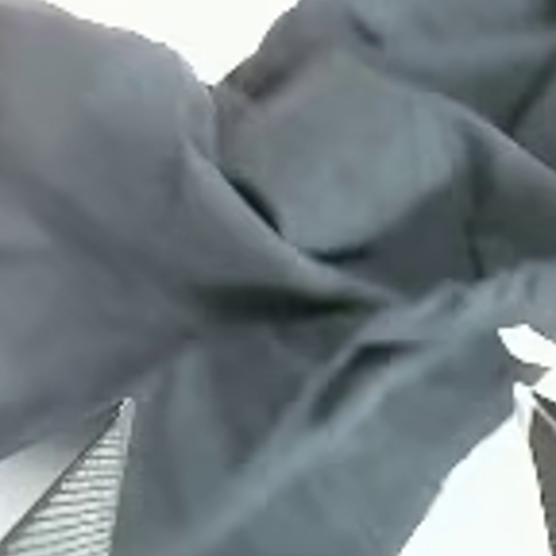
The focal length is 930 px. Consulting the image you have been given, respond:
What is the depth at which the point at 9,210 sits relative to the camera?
0.340 metres

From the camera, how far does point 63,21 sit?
331mm

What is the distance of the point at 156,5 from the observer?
0.353m

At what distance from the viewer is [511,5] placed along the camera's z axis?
425 millimetres

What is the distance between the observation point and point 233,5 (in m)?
0.369

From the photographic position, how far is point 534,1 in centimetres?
43.0

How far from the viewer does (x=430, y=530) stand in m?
0.479
